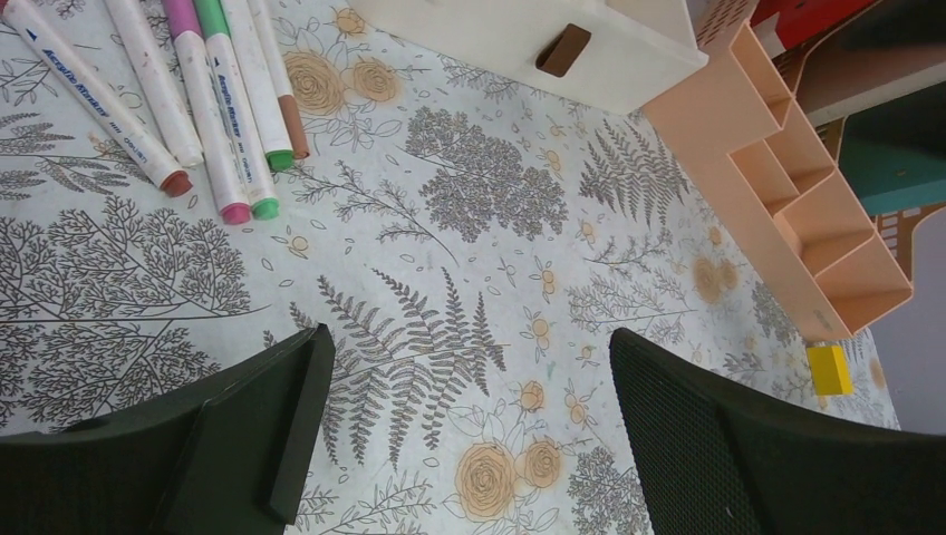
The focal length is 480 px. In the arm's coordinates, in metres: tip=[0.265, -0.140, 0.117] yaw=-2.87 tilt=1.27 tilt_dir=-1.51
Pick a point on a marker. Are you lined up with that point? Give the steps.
Marker: at (89, 89)
Spot straight below the gripper: (348, 370)
Error right in the image ≈ -0.123 m
Error up in the image ≈ 0.105 m
Image right, in the arm's axes = (cos(yaw), sin(yaw)) = (cos(-2.87), sin(-2.87)) = (-0.963, -0.268)
Image up, in the arm's axes = (-sin(yaw), cos(yaw)) = (0.268, -0.963)
Move = error right × image right + error up × image up = -0.123 × (-0.963, -0.268) + 0.105 × (0.268, -0.963) = (0.147, -0.068) m
New position = tip + move = (0.265, -0.140) + (0.147, -0.068) = (0.412, -0.208) m
Length of the move = √(0.147² + (-0.068)²) = 0.162 m
Lined up (within 0.02 m)? 0.162 ≥ 0.02, so no
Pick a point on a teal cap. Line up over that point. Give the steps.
Teal cap: at (267, 206)
Spot straight below the gripper: (348, 370)
Error right in the image ≈ -0.050 m
Error up in the image ≈ 0.071 m
Image right, in the arm's axes = (cos(yaw), sin(yaw)) = (cos(-2.87), sin(-2.87)) = (-0.963, -0.268)
Image up, in the arm's axes = (-sin(yaw), cos(yaw)) = (0.268, -0.963)
Move = error right × image right + error up × image up = -0.050 × (-0.963, -0.268) + 0.071 × (0.268, -0.963) = (0.067, -0.055) m
New position = tip + move = (0.265, -0.140) + (0.067, -0.055) = (0.332, -0.195) m
Length of the move = √(0.067² + (-0.055)²) = 0.087 m
Lined up before the move (within 0.02 m)? 0.087 ≥ 0.02, so no
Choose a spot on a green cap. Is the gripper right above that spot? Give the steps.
Green cap: at (211, 30)
Spot straight below the gripper: (348, 370)
Error right in the image ≈ -0.087 m
Error up in the image ≈ 0.153 m
Image right, in the arm's axes = (cos(yaw), sin(yaw)) = (cos(-2.87), sin(-2.87)) = (-0.963, -0.268)
Image up, in the arm's axes = (-sin(yaw), cos(yaw)) = (0.268, -0.963)
Move = error right × image right + error up × image up = -0.087 × (-0.963, -0.268) + 0.153 × (0.268, -0.963) = (0.125, -0.124) m
New position = tip + move = (0.265, -0.140) + (0.125, -0.124) = (0.390, -0.264) m
Length of the move = √(0.125² + (-0.124)²) = 0.176 m
Lined up (within 0.02 m)? 0.176 ≥ 0.02, so no
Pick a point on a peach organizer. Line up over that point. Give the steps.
Peach organizer: at (731, 123)
Spot straight below the gripper: (348, 370)
Error right in the image ≈ 0.295 m
Error up in the image ≈ 0.223 m
Image right, in the arm's axes = (cos(yaw), sin(yaw)) = (cos(-2.87), sin(-2.87)) = (-0.963, -0.268)
Image up, in the arm's axes = (-sin(yaw), cos(yaw)) = (0.268, -0.963)
Move = error right × image right + error up × image up = 0.295 × (-0.963, -0.268) + 0.223 × (0.268, -0.963) = (-0.224, -0.294) m
New position = tip + move = (0.265, -0.140) + (-0.224, -0.294) = (0.041, -0.434) m
Length of the move = √((-0.224)² + (-0.294)²) = 0.370 m
Lined up before the move (within 0.02 m)? 0.370 ≥ 0.02, so no
